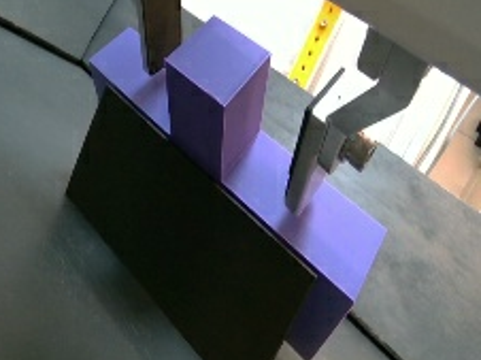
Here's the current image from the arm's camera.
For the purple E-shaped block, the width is 4.8 cm.
